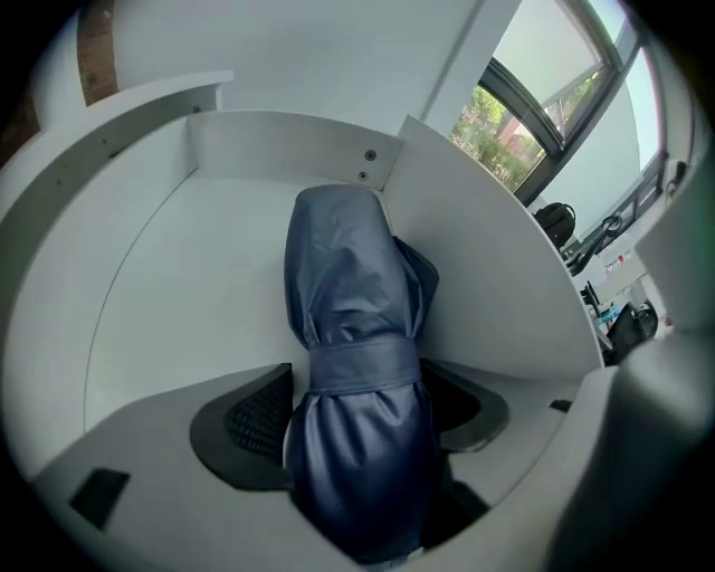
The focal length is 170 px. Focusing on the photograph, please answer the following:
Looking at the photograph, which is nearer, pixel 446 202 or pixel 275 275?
pixel 446 202

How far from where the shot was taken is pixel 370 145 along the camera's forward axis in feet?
0.549

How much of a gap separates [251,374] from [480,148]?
1.285 metres

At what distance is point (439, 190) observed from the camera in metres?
0.111

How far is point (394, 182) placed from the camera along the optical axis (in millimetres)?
181

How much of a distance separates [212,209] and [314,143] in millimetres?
134

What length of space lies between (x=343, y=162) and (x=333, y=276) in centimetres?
17.8

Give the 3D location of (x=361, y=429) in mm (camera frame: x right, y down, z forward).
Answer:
(2, 58, 56)

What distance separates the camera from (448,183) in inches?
4.02

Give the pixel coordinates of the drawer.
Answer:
(146,279)

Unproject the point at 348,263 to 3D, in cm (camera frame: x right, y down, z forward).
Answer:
(-0.4, -1.1, 8.3)

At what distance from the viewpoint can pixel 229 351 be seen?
9.8cm

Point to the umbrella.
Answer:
[355, 368]

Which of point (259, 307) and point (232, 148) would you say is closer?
point (259, 307)

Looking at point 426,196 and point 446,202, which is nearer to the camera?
point 446,202

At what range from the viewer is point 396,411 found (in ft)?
0.198

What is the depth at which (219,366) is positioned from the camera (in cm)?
9.5

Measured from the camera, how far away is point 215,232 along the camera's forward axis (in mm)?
127

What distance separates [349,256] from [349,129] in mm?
176
